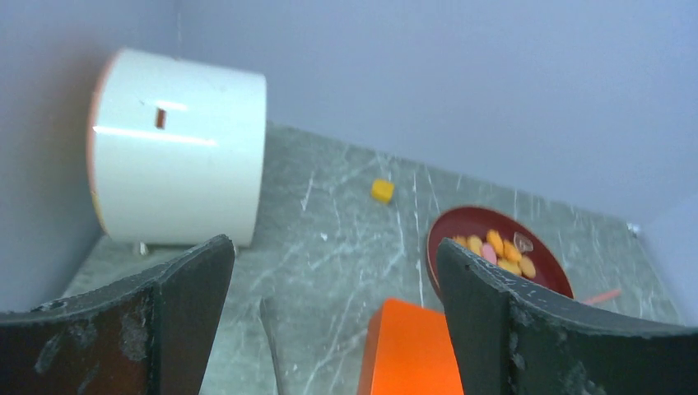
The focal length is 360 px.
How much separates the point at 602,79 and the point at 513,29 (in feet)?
0.688

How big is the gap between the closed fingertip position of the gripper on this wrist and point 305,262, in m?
0.446

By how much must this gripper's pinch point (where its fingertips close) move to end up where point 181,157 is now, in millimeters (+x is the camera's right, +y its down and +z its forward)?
(-167, -61, 219)

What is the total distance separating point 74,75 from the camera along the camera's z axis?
1.339 ft

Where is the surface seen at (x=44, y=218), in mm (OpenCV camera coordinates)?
(-359, 22, 416)

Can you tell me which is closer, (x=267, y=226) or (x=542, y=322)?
(x=542, y=322)

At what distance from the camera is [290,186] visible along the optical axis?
2.222 feet

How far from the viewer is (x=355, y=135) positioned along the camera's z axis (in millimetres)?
804

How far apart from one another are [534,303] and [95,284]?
1.812 ft

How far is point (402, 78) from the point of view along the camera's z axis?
2.281ft

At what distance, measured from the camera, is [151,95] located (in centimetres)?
37.0

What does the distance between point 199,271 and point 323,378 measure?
422 millimetres

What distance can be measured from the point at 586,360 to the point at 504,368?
32mm

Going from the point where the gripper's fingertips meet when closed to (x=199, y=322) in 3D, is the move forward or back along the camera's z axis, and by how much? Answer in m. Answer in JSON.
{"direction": "back", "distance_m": 0.034}

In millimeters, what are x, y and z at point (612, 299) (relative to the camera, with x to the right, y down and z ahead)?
(545, 206, 723)

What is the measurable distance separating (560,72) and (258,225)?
620mm

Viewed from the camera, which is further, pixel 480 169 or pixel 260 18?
pixel 480 169

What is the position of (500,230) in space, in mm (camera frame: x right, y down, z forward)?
(321, 65, 748)

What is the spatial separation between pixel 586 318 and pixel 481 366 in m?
0.040

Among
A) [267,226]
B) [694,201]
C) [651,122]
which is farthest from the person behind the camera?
[694,201]

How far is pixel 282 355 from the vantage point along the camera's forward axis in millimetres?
480

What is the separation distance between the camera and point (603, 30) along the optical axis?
1.970 feet

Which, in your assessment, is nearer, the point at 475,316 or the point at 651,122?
the point at 475,316

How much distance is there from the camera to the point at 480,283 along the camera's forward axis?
0.098 meters

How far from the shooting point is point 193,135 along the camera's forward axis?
372mm

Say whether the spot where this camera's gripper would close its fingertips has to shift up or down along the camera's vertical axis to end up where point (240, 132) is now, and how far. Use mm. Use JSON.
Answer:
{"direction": "up", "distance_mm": 91}

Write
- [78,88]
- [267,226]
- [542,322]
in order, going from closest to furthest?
[542,322] → [78,88] → [267,226]
